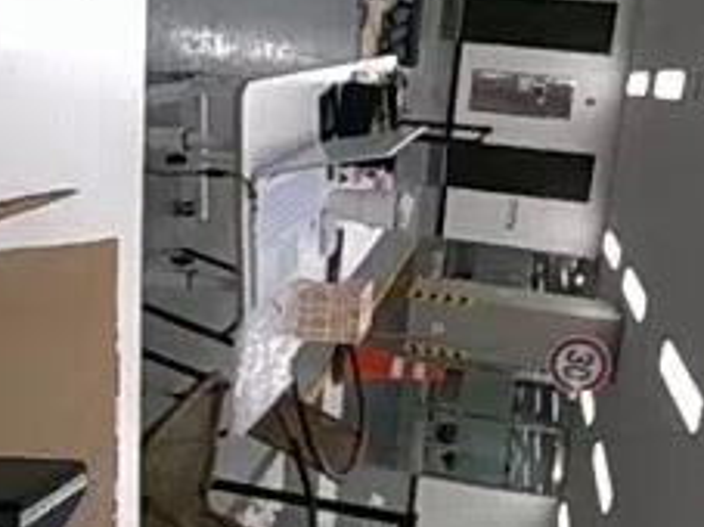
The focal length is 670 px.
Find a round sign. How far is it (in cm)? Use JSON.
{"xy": [578, 361], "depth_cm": 493.5}
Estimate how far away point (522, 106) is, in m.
10.290
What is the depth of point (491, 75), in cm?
1031.8
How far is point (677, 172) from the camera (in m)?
6.439
